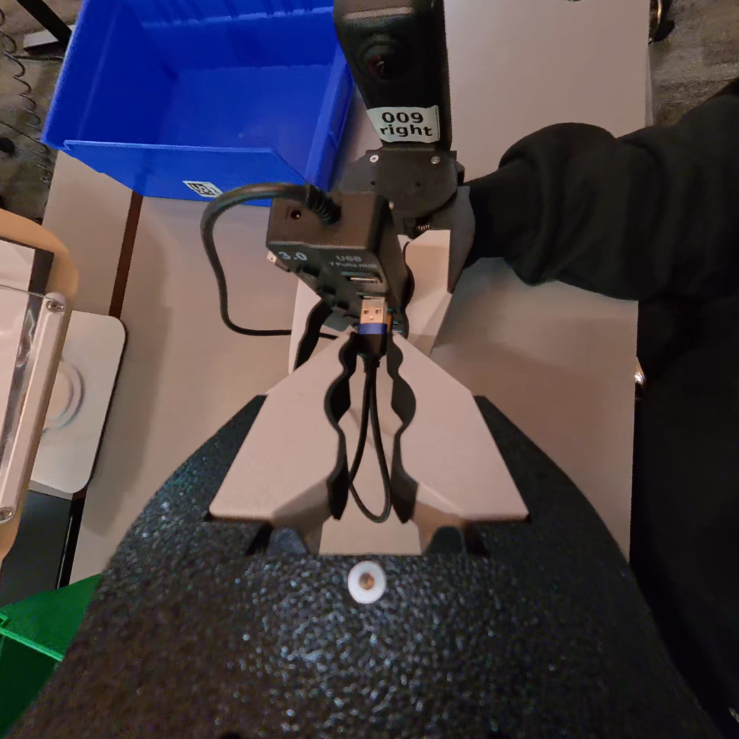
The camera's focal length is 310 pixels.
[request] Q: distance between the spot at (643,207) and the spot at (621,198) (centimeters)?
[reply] 1.9 centimeters
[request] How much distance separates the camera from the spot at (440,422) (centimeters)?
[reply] 8.7 centimeters
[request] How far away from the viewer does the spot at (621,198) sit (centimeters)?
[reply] 22.7 centimeters
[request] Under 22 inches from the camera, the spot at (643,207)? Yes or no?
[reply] yes
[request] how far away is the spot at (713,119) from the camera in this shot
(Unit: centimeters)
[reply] 22.0 centimeters
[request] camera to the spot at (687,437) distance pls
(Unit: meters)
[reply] 0.231 meters
